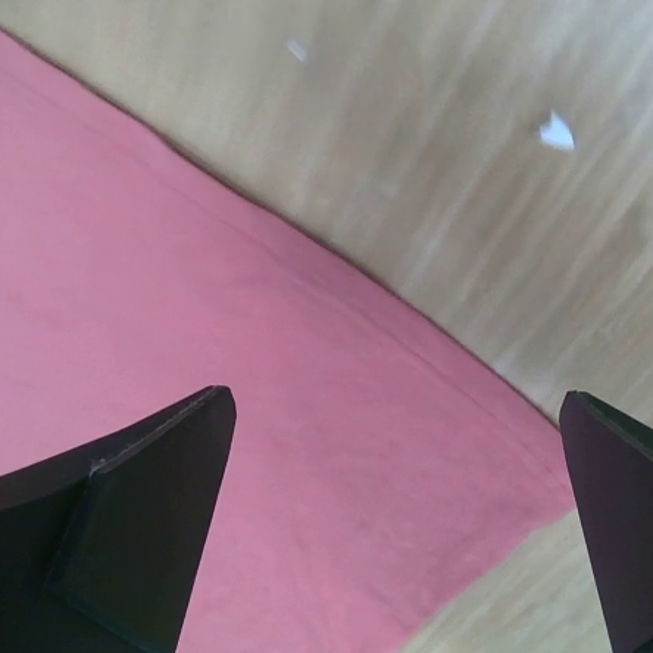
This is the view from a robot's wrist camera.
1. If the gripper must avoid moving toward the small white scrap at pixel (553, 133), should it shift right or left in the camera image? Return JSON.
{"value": "left"}
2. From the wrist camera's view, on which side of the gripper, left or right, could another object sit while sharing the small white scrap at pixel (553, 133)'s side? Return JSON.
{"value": "right"}
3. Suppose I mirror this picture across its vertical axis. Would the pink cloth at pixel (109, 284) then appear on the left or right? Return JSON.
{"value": "right"}
